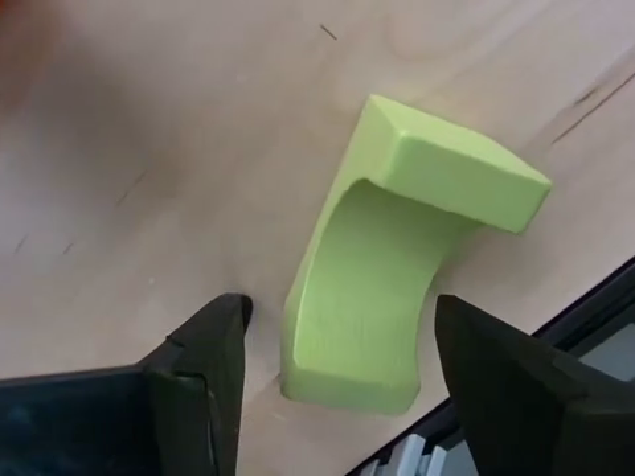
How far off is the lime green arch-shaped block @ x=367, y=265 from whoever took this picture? 9.1cm
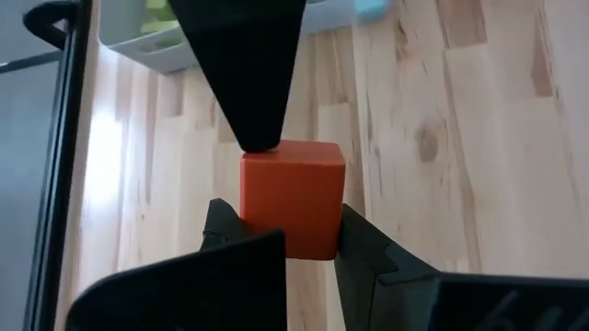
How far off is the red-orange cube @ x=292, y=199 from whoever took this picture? 8.5cm
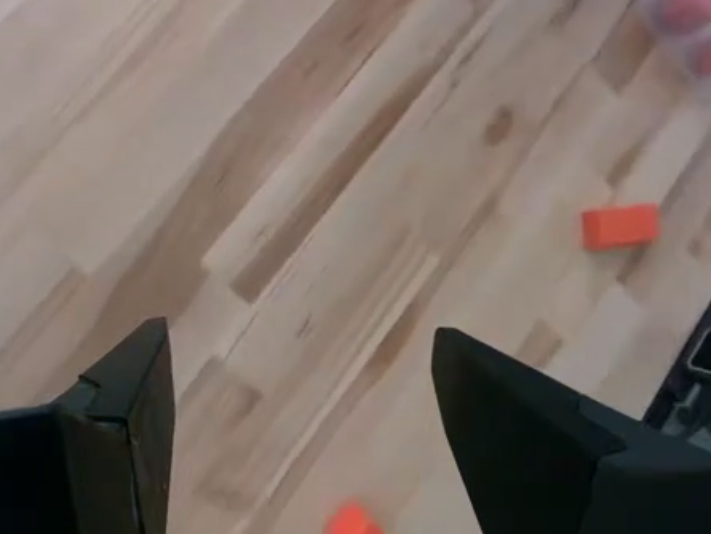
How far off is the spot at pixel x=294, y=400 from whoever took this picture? 33.9cm
